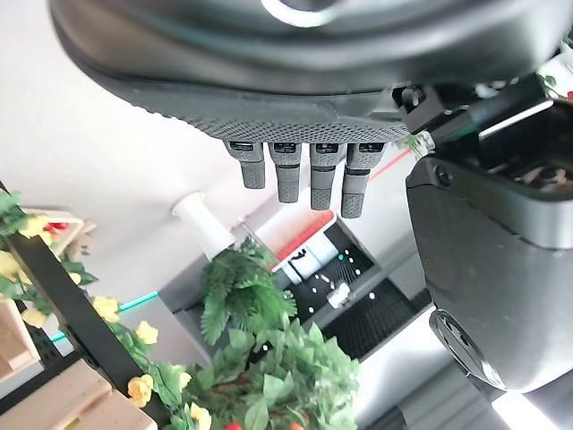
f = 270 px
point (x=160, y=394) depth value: 34.0 centimeters
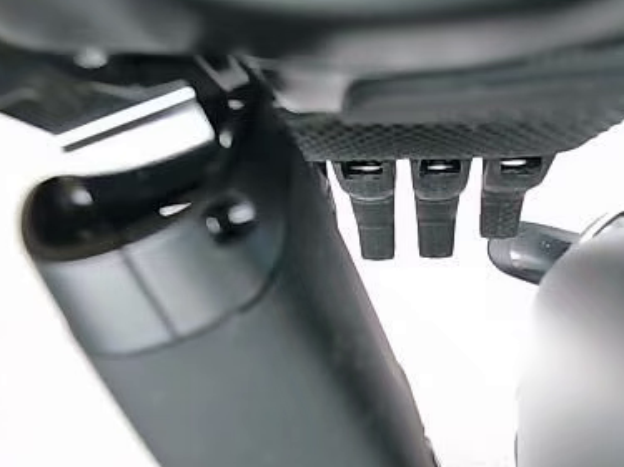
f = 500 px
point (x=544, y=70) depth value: 5.7 centimeters
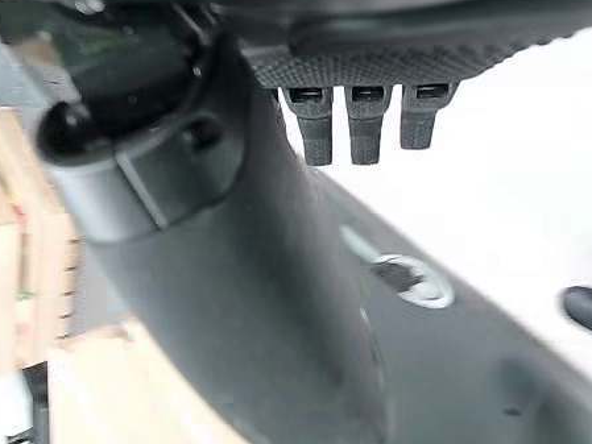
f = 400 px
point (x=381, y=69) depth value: 8.2 centimeters
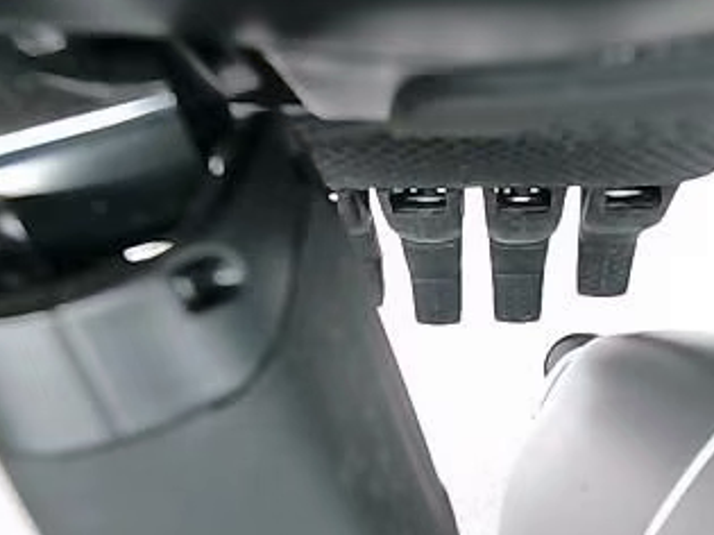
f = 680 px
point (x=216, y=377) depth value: 6.0 centimeters
